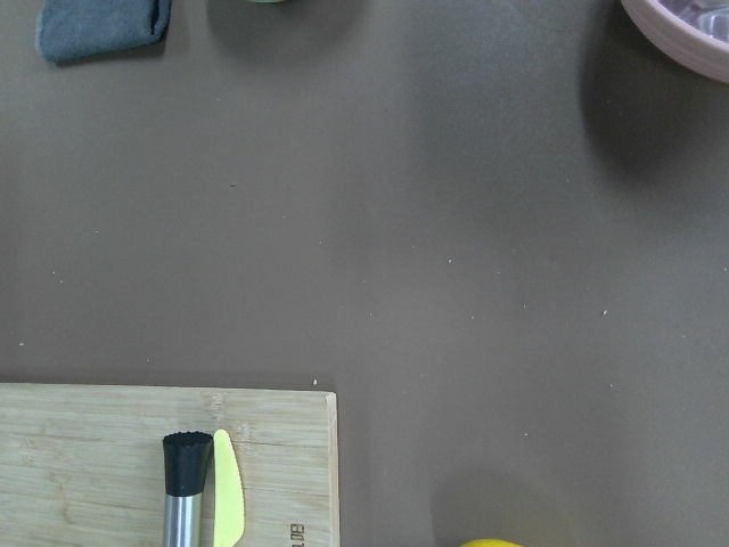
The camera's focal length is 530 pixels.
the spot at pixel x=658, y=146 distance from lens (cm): 31.1
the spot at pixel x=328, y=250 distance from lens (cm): 37.1
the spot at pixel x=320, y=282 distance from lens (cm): 37.2
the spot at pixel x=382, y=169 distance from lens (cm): 36.3
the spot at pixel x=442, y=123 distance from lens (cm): 35.2
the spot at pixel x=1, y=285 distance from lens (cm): 46.2
